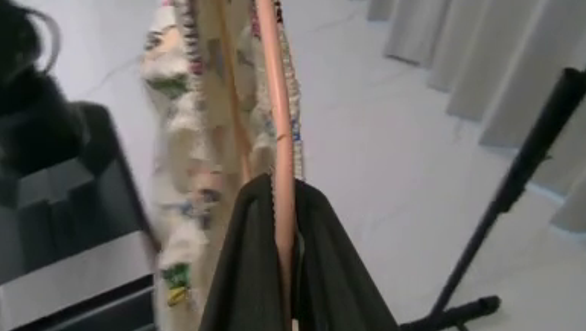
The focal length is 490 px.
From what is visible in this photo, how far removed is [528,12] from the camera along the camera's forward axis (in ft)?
4.994

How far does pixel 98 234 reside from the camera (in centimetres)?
44.0

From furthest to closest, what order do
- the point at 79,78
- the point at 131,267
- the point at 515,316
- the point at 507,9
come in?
1. the point at 79,78
2. the point at 507,9
3. the point at 515,316
4. the point at 131,267

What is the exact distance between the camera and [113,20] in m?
2.210

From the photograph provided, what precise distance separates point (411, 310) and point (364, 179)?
46.6 cm

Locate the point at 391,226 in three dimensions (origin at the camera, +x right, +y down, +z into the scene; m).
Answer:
(0.284, 0.182, 1.472)

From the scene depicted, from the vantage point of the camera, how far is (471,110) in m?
1.796

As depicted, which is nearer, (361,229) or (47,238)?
(47,238)

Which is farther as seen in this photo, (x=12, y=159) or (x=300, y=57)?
(x=300, y=57)

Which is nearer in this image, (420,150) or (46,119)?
(46,119)

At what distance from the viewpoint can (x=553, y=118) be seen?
792 millimetres

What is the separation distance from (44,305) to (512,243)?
4.456 feet

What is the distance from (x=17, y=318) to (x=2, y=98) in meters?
0.195

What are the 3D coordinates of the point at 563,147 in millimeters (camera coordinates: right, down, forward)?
(771, -47, 1507)

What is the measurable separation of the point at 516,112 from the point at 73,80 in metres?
1.583

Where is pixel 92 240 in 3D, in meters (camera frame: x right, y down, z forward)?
(-0.187, 0.069, 0.435)

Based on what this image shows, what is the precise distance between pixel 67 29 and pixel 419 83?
1.512 metres

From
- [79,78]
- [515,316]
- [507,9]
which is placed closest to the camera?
[515,316]

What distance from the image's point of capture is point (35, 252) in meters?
0.426

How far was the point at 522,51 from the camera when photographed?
1514 millimetres

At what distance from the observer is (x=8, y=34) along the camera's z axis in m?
0.386

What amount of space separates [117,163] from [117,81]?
1.511 meters

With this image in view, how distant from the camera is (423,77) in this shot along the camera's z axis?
1.991m
